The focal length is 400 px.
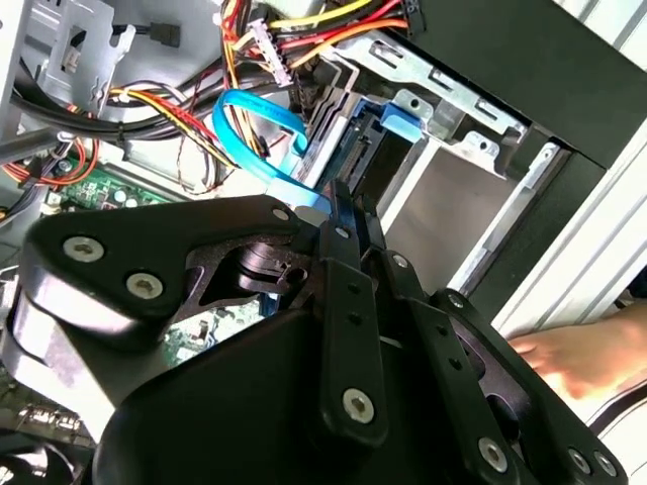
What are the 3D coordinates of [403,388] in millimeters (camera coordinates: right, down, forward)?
(17, 31, 82)

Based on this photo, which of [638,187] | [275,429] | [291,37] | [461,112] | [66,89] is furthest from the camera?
[638,187]

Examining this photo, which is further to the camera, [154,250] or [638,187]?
[638,187]

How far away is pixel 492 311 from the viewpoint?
183 millimetres

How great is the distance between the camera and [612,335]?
391mm

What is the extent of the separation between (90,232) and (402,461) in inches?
2.72

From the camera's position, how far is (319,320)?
0.083 meters

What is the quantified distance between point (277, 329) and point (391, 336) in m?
0.032

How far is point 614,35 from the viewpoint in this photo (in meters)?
0.314

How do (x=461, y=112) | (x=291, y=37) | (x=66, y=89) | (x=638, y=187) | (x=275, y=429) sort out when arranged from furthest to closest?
(x=638, y=187) > (x=66, y=89) > (x=461, y=112) > (x=291, y=37) > (x=275, y=429)

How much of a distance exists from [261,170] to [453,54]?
0.081 metres

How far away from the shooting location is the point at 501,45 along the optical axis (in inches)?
5.48

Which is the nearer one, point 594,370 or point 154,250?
point 154,250

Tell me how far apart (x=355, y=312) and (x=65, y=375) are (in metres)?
0.055

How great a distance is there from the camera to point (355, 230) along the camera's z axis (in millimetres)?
126

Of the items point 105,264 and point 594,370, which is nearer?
point 105,264

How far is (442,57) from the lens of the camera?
13.9 cm

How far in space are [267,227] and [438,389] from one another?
0.183ft

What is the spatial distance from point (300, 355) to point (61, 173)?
28.9 centimetres

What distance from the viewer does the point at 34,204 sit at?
0.977ft

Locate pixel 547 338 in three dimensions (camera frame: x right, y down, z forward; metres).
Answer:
(0.224, 0.098, 0.394)

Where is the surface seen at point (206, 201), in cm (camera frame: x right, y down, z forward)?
(-2.9, -1.0, 9.9)

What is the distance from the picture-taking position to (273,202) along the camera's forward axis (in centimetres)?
11.7
